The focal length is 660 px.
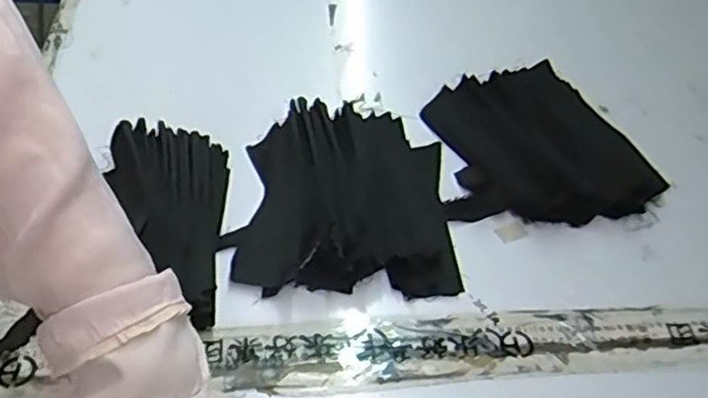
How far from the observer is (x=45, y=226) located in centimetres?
33.5

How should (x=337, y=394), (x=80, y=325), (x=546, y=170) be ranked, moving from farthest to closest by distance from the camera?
1. (x=546, y=170)
2. (x=337, y=394)
3. (x=80, y=325)

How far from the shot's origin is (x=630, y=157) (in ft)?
2.355

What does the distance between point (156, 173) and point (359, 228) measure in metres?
0.198

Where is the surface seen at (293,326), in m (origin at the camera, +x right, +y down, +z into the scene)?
(-0.052, 0.109, 0.562)

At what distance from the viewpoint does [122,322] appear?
0.346 meters

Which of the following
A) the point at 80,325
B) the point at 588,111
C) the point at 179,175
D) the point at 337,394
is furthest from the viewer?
the point at 588,111

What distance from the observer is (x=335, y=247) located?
1.829ft

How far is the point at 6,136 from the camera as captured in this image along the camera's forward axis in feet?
1.064

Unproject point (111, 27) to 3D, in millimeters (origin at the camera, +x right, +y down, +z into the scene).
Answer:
(-374, -266, 1012)

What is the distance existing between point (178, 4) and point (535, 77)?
570 mm

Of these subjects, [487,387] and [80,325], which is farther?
[487,387]

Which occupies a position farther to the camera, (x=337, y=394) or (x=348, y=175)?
(x=348, y=175)

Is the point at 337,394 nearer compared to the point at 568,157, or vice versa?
the point at 337,394

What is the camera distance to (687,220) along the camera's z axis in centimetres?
82.6

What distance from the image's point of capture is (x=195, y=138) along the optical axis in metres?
0.618

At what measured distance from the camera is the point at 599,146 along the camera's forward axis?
72.2cm

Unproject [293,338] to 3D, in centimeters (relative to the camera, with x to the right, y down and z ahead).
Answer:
(-5.1, 11.8, 55.3)

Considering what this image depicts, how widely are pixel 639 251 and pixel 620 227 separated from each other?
0.032 metres

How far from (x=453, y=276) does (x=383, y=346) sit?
0.097 metres

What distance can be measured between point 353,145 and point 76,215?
34.3 cm

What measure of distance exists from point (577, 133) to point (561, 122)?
0.075ft

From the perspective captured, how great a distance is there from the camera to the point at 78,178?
13.62 inches
